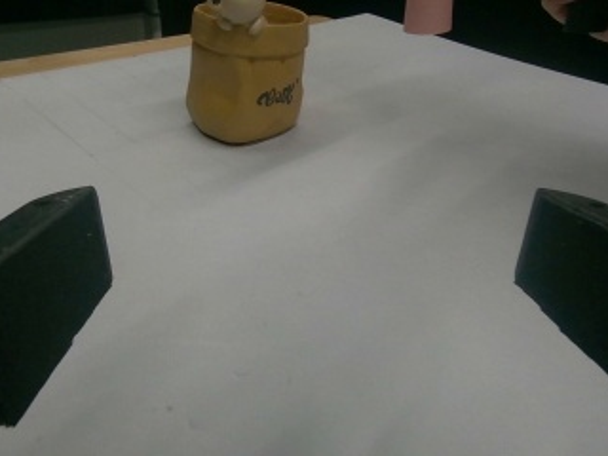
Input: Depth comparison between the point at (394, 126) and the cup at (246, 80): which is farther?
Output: The point at (394, 126) lies farther out.
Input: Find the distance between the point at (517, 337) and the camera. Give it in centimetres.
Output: 18.5 centimetres.
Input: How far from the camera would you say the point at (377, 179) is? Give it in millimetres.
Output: The camera is 274 millimetres from the point at (377, 179).
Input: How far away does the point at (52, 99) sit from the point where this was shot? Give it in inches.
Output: 12.1 inches or so.
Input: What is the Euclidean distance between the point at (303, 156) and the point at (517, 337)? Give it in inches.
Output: Estimated: 6.7 inches.
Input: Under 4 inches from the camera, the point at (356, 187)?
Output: no
